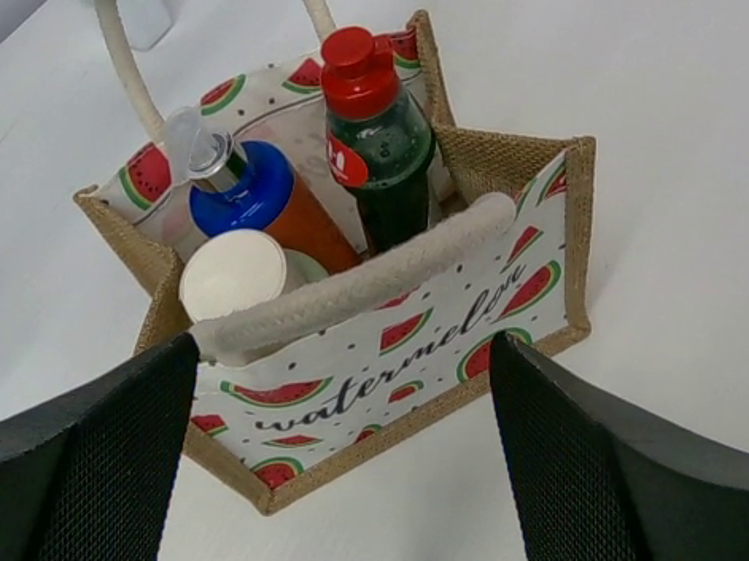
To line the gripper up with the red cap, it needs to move 0.005 meters to the right.
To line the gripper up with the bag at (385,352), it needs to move 0.017 meters to the right.
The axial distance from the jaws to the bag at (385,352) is 0.059 meters.
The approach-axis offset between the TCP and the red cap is 0.126 meters.
